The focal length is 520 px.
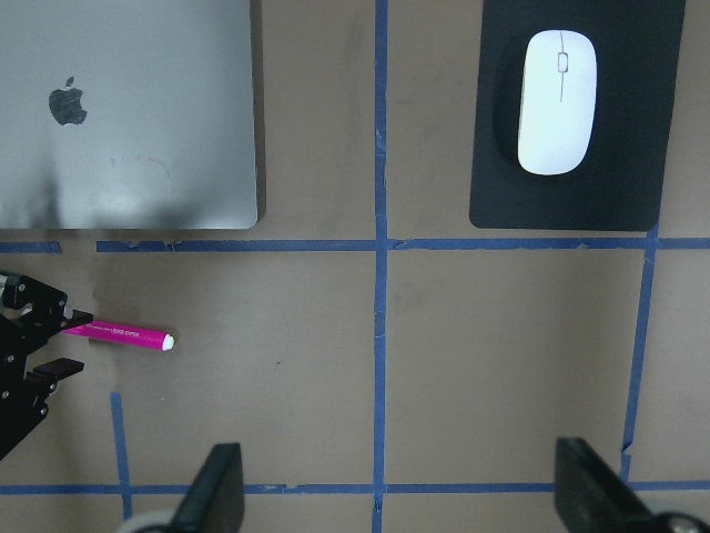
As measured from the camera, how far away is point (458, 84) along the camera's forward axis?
0.426 metres

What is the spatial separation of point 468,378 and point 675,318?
0.637 ft

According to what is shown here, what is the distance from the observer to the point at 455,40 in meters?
0.419

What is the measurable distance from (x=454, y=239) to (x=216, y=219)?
0.674ft

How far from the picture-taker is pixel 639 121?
0.432 m

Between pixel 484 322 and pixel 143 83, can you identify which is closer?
pixel 143 83

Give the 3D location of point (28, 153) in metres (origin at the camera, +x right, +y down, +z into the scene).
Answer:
(-0.274, -0.094, 0.429)

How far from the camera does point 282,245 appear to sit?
452 mm

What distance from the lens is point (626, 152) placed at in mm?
437

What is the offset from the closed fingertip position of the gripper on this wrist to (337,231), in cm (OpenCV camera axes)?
(-2.9, -8.8, 29.0)

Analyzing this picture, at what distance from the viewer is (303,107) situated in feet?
1.407

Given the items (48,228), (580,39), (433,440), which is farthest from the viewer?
(433,440)

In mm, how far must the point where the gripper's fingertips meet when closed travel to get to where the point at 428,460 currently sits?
363

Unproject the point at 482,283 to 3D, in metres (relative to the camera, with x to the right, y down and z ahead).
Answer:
(0.111, 0.015, 0.460)

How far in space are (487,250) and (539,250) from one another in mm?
46

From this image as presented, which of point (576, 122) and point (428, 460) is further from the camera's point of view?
point (428, 460)

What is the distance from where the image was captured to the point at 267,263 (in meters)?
0.456

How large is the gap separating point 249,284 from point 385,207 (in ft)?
0.456

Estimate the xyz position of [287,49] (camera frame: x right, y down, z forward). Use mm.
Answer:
(-57, -177, 420)

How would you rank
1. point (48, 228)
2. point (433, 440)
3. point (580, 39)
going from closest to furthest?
point (580, 39)
point (48, 228)
point (433, 440)

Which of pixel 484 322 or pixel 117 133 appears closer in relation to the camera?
pixel 117 133

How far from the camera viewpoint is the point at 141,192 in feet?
1.428

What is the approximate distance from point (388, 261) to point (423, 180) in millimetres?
76

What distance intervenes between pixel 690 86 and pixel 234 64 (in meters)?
0.377

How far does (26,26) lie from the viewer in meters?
0.409

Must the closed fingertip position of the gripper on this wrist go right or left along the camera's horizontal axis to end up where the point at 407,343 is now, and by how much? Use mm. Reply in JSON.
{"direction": "right", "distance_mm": 34}

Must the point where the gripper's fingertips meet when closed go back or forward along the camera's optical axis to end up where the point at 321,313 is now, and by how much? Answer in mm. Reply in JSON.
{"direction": "forward", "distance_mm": 305}
